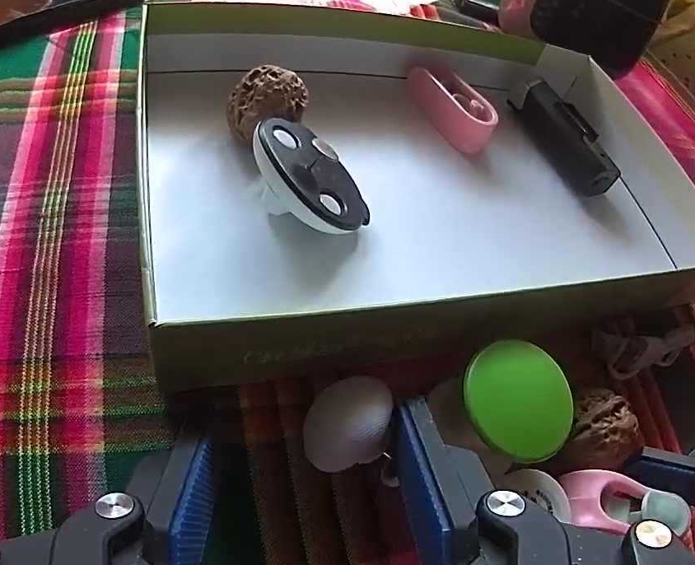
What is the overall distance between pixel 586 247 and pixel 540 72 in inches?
4.39

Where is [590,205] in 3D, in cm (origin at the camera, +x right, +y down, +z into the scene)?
(11.7, -3.6, 22.2)

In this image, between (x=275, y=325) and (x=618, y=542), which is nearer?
(x=618, y=542)

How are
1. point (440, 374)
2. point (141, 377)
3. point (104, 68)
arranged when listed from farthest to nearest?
point (104, 68)
point (440, 374)
point (141, 377)

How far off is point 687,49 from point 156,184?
0.799 metres

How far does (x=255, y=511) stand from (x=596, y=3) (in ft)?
1.111

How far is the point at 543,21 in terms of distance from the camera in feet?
0.925

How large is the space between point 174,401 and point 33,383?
40 mm

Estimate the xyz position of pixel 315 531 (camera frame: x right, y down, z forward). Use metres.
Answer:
(-0.007, 0.063, 0.117)

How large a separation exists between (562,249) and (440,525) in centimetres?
15.3

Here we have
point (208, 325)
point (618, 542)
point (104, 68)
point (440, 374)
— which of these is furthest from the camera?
point (104, 68)

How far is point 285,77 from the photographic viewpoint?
0.541ft

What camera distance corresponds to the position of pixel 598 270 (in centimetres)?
19.8

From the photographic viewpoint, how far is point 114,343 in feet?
0.423

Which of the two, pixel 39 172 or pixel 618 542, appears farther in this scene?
pixel 39 172

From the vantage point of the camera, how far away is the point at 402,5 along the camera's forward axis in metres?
0.296

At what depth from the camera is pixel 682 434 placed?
0.165m

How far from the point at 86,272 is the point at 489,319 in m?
0.118

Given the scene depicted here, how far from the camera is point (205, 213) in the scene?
159 mm

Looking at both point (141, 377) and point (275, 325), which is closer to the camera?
point (275, 325)

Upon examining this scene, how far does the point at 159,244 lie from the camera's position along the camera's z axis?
14.7 centimetres

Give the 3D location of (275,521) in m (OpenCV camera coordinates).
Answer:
(-0.017, 0.060, 0.116)

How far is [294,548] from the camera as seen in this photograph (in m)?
0.113
